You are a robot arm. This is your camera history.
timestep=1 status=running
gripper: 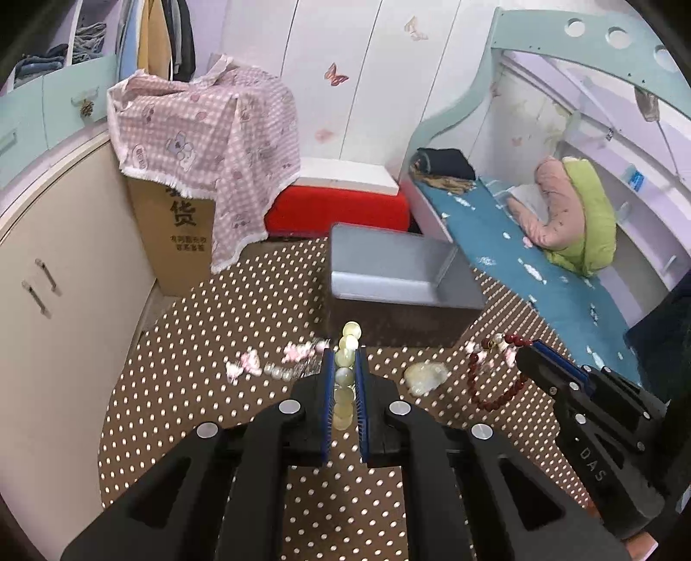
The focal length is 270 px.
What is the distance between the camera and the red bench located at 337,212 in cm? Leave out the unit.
128.6

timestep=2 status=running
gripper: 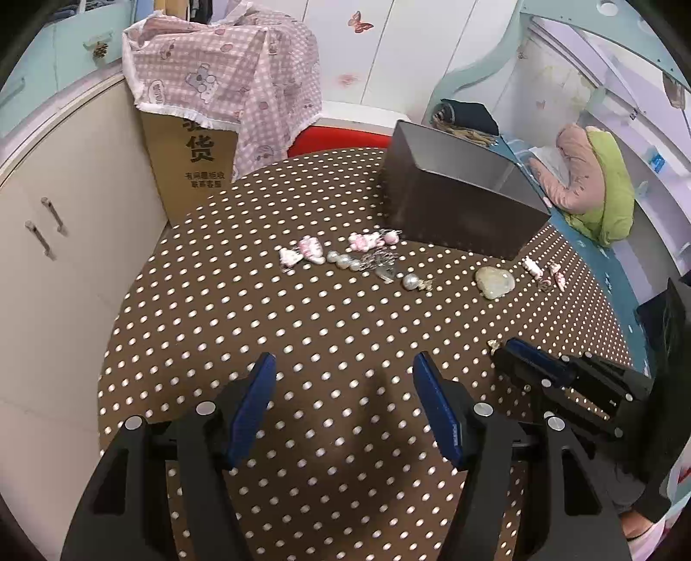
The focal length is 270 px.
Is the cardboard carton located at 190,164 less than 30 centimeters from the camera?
No

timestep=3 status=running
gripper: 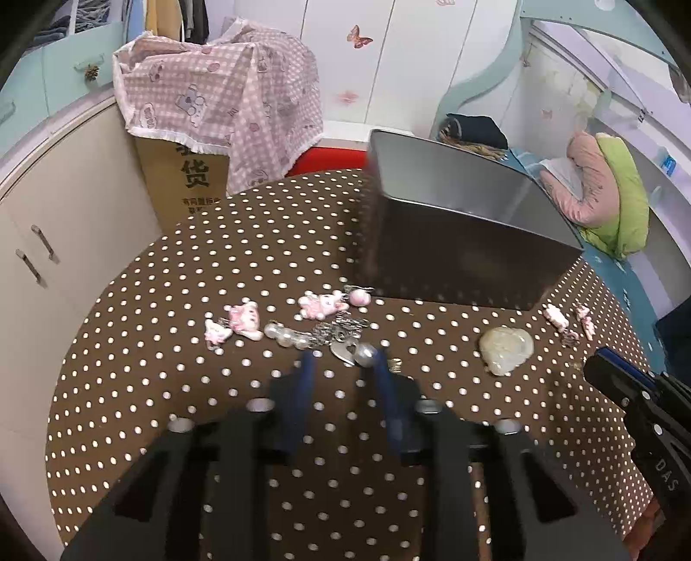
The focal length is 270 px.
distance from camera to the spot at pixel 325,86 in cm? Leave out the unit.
107.5

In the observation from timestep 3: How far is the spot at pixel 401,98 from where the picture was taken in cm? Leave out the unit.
114.2

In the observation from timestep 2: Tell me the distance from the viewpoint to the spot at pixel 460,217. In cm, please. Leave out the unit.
19.5

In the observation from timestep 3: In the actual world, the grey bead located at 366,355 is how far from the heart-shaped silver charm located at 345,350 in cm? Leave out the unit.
1.1

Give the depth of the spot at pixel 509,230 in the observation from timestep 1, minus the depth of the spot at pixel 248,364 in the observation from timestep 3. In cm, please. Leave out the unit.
106.2

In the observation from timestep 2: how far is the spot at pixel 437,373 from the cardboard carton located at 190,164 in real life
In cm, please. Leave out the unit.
97.9

